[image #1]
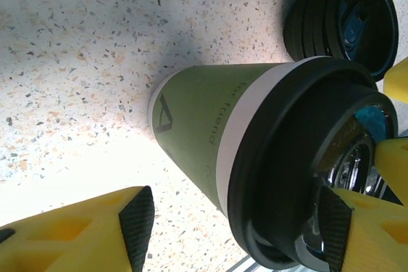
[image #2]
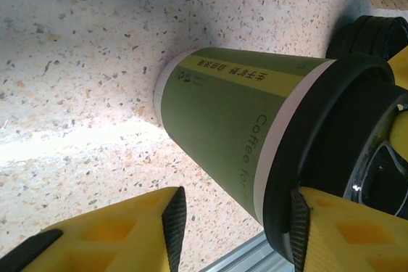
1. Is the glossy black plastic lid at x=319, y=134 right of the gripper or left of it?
Right.
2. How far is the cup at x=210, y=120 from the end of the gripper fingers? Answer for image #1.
Approx. 1.3 in.
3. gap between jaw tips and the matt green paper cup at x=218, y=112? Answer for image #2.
Approx. 1.6 in.
